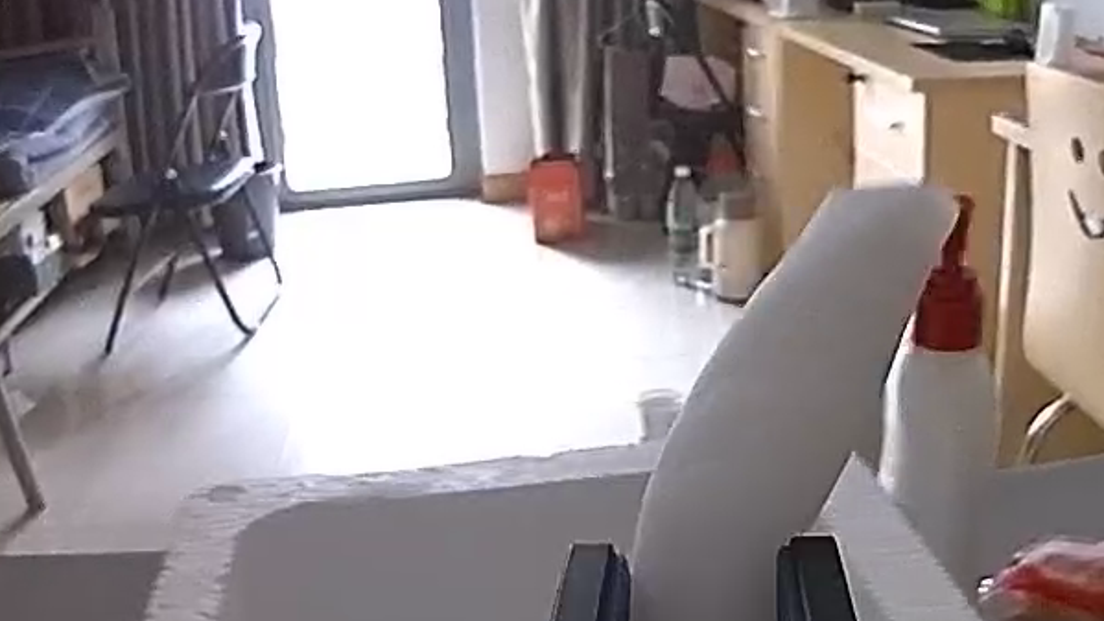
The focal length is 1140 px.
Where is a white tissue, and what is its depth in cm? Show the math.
Position in the image: (784, 398)
Endpoints: (660, 455), (818, 507)
Span in pixels = √((818 - 660)² + (507 - 455)²) = 166 px
Actual span ≈ 1.9 cm
Depth = focal length · actual span / span in pixels = 1140 · 1.9 / 166 = 13.0 cm
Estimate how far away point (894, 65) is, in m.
2.012
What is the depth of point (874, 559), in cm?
25.2
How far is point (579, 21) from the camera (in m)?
3.680
